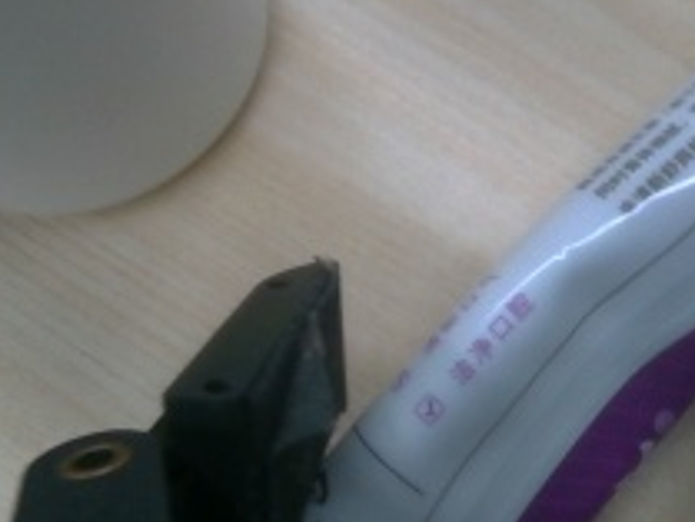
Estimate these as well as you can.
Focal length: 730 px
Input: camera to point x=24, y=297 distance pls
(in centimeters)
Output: 14.3 cm
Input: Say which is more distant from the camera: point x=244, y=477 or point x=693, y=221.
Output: Point x=693, y=221
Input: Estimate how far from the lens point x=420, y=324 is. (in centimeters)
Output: 12.3 cm
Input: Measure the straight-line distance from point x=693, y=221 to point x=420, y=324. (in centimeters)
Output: 4.8 cm
